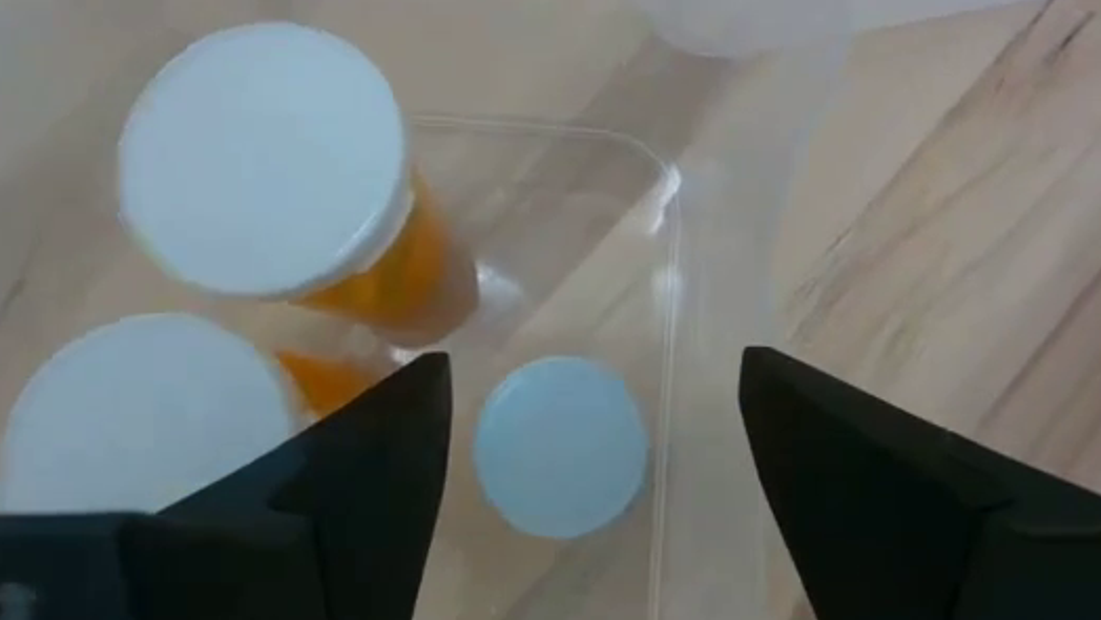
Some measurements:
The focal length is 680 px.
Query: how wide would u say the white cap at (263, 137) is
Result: 4.5cm
